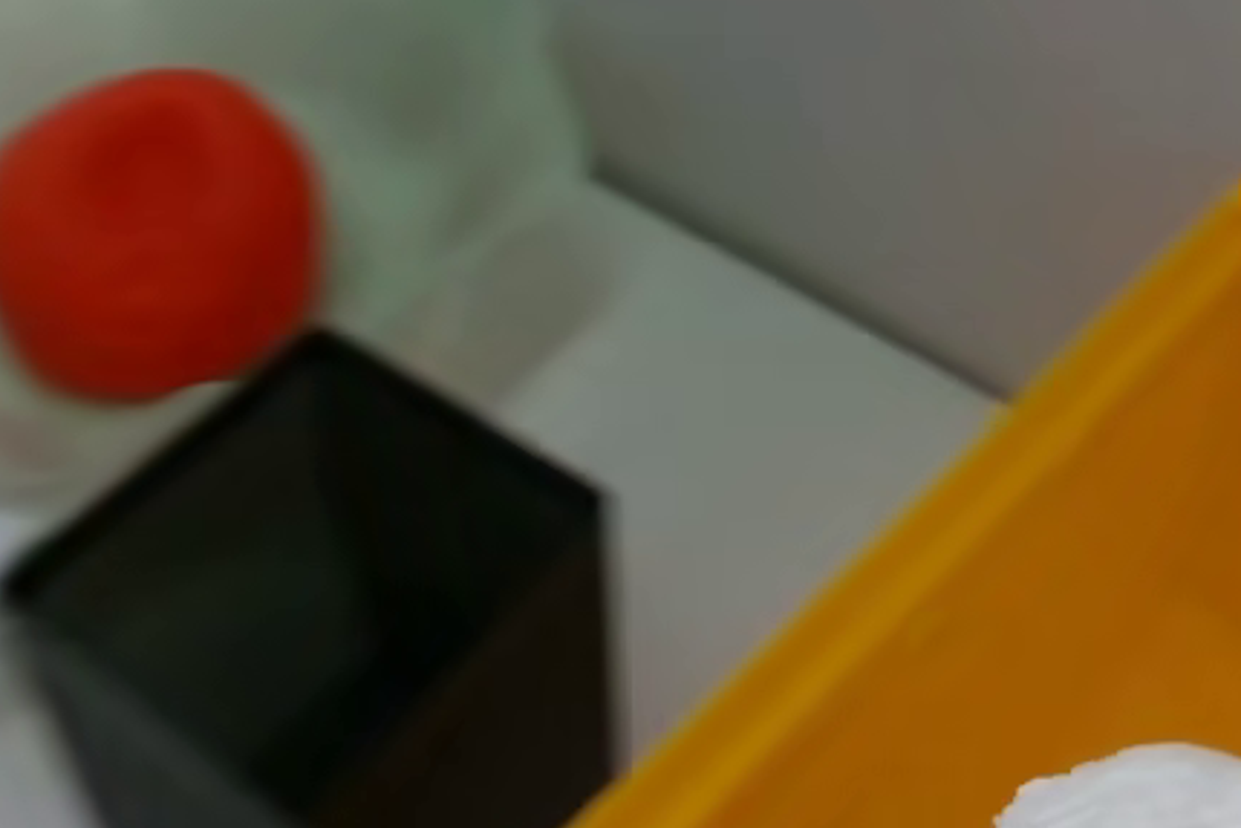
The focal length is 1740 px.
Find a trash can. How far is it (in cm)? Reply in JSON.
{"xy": [316, 650], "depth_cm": 35.4}
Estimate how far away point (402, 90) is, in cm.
50.4
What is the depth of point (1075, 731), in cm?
38.2
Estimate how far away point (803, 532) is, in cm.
42.5
